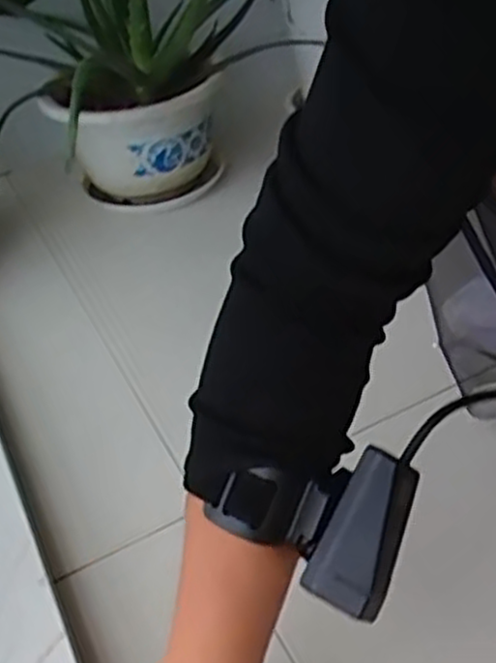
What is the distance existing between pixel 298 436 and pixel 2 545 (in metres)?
0.263

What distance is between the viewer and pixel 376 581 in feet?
1.106

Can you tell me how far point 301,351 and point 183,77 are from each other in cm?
53.7

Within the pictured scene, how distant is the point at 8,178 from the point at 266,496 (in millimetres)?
712

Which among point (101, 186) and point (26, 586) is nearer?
point (26, 586)

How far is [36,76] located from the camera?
0.790 meters

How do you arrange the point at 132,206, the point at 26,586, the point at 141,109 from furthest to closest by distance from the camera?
the point at 132,206, the point at 141,109, the point at 26,586

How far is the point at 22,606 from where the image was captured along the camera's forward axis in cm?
47.7

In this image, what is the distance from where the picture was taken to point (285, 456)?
0.342 meters

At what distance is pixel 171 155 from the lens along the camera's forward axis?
808 mm

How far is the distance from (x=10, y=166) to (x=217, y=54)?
0.948ft

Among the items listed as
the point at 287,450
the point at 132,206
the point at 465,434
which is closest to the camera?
the point at 287,450

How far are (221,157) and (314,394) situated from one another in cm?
57.2

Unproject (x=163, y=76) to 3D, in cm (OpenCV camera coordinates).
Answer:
(-8.7, -26.2, 75.9)

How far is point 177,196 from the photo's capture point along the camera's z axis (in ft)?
2.805

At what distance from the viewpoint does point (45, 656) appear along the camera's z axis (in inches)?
17.81

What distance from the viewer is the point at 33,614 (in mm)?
472

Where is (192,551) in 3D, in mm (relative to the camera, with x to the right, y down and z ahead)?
(-26, 101, 360)

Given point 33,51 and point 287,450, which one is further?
point 33,51

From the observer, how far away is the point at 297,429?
0.344m

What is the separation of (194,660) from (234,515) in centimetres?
6.6

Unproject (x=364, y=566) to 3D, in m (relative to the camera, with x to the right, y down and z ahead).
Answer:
(0.049, 0.100, 0.335)

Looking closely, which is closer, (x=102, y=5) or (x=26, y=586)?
(x=26, y=586)
